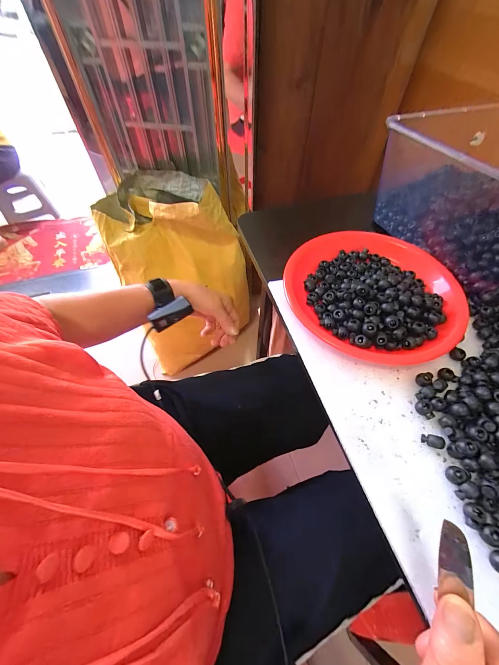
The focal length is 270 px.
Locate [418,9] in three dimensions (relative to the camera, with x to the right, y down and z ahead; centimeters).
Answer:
(46.6, -88.9, 74.0)

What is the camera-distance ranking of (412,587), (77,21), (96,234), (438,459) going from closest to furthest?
(412,587)
(438,459)
(77,21)
(96,234)

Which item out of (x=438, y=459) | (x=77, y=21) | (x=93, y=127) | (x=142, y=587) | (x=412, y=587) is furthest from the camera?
(x=93, y=127)

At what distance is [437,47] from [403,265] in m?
0.918

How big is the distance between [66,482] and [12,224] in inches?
76.02

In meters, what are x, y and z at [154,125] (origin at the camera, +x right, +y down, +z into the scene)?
(-0.252, -0.547, 0.712)

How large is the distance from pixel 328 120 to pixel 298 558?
3.909ft

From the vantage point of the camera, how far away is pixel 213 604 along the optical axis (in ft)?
0.776

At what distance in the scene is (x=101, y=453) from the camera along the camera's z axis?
204 mm

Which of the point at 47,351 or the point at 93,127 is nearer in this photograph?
the point at 47,351

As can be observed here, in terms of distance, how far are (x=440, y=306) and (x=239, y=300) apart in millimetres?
719

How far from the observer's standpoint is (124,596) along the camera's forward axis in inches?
6.57

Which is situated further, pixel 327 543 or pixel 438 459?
pixel 327 543

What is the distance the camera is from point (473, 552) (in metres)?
0.223

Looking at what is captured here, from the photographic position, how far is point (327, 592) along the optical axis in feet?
1.014

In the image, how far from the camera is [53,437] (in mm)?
189

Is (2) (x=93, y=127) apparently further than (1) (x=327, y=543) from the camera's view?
Yes

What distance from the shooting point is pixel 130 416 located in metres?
0.240

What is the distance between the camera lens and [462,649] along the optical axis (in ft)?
0.479

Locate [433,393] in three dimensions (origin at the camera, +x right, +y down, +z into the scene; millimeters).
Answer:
(196, 65, 288)

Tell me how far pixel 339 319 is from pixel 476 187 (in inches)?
12.39

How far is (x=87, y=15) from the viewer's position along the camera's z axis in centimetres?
55.7

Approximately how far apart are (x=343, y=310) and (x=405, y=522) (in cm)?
21.8
